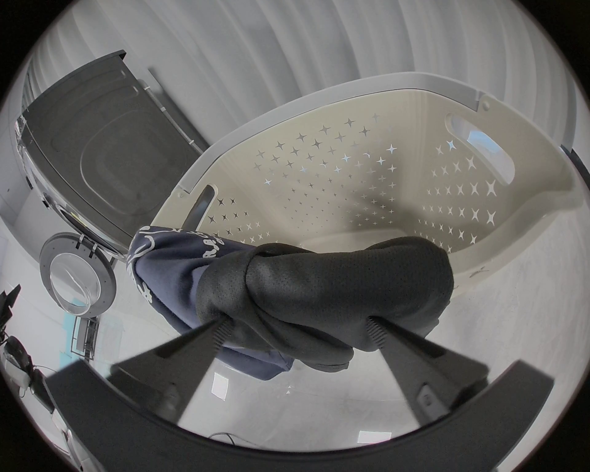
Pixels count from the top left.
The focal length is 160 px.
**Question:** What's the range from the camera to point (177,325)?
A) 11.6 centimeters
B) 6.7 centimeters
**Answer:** A) 11.6 centimeters

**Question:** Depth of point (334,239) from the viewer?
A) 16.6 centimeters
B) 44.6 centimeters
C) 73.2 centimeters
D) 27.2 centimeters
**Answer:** B) 44.6 centimeters

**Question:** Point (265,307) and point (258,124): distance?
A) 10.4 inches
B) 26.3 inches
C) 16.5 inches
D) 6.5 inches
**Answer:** A) 10.4 inches

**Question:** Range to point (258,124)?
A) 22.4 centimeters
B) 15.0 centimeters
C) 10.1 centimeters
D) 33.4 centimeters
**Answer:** A) 22.4 centimeters

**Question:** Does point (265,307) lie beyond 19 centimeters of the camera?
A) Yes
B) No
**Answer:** B) No

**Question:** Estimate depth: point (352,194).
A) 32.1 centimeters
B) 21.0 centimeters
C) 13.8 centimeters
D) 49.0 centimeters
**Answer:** A) 32.1 centimeters

